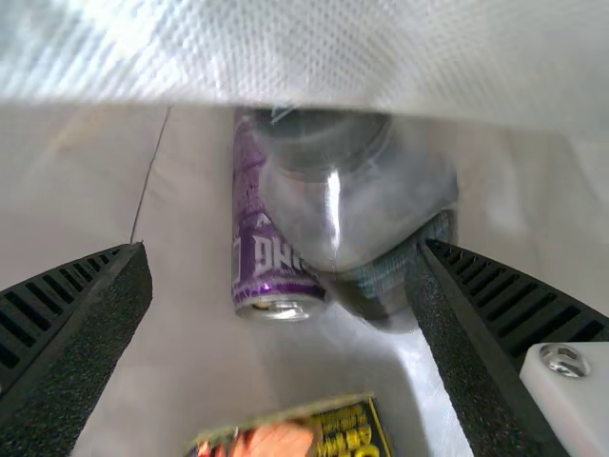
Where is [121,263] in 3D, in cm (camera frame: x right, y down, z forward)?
(-5.0, 1.0, 10.0)

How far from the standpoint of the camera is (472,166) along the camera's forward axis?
265mm

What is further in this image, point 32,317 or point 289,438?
point 289,438

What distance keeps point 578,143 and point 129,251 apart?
290mm

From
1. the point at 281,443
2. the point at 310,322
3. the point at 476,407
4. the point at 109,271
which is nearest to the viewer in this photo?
the point at 476,407

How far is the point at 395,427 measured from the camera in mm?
207

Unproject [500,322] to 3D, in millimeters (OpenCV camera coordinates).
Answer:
(40, 19, 76)

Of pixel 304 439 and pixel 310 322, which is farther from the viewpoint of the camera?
pixel 310 322

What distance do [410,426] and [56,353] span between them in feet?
0.633

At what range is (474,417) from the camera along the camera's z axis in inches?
2.82

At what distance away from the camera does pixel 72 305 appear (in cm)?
8.3

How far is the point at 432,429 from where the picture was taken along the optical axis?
203 millimetres

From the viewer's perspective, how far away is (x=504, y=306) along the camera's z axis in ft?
0.265

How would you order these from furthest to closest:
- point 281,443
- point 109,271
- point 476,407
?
point 281,443
point 109,271
point 476,407

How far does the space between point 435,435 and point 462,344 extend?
0.518ft

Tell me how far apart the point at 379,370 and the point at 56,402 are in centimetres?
18.5

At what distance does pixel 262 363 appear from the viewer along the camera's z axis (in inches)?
8.69

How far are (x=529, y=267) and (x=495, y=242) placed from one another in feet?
0.080

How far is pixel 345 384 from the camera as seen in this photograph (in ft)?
0.723

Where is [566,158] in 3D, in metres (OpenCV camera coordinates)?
(0.179, -0.048, 0.254)

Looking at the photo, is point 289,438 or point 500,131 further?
point 500,131

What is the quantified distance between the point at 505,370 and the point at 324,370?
0.174 meters

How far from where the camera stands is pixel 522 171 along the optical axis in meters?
0.256
